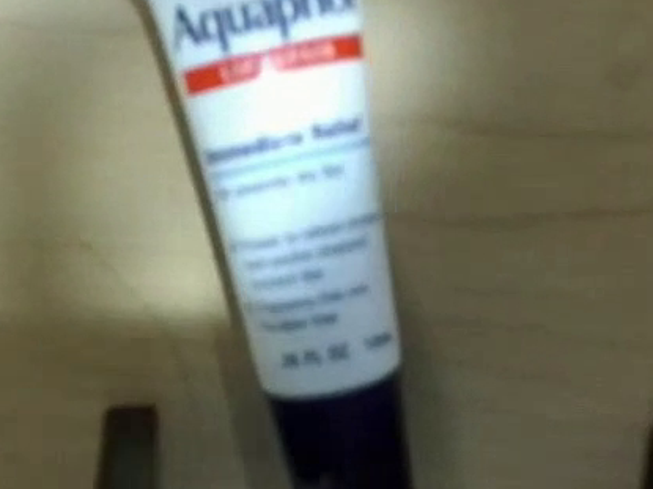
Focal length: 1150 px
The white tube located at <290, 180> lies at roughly 14 cm from the camera.
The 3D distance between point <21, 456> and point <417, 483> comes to 6 cm.
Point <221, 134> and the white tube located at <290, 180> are 1 cm apart.
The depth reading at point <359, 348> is 15 cm.
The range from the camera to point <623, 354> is 17 cm.
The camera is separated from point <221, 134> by 14 cm.
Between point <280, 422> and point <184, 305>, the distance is 2 cm.
